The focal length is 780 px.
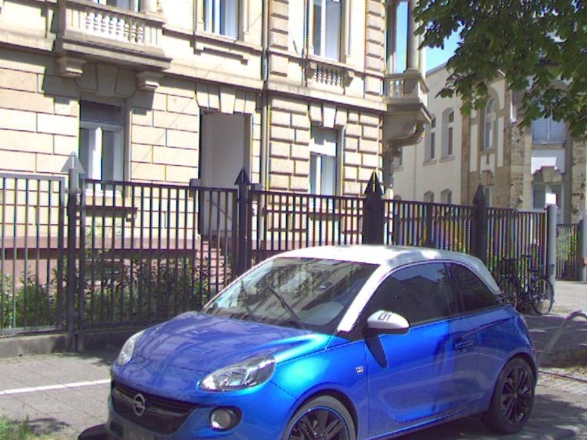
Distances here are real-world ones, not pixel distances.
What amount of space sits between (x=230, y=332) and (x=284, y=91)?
47.0ft

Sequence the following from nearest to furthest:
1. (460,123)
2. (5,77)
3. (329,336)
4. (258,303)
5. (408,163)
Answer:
(329,336), (258,303), (5,77), (460,123), (408,163)

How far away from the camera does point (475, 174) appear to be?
3312 centimetres

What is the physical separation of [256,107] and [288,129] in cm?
97

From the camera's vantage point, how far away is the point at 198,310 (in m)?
5.97

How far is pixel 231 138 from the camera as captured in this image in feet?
63.0

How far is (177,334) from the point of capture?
5285mm

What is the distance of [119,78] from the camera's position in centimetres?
1602

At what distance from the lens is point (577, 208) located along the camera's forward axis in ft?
96.3

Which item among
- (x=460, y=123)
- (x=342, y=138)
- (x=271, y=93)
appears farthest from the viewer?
(x=460, y=123)

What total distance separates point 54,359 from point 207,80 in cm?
1025

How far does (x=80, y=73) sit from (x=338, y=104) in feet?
23.5

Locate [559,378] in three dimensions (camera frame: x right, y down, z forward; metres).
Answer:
(2.93, 1.69, 8.71)

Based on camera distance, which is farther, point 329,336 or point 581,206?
point 581,206

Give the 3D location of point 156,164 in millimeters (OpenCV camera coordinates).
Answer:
(-2937, -1134, 16620)

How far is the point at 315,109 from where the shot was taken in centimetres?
1957

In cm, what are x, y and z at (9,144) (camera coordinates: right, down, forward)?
(-527, -135, 1445)

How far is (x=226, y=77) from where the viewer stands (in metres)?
17.7

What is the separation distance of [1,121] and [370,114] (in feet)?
32.8

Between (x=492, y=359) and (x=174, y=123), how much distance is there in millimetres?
12000

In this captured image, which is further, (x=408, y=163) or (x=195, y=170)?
(x=408, y=163)

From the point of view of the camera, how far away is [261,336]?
4890 millimetres

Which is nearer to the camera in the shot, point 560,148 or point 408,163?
point 560,148
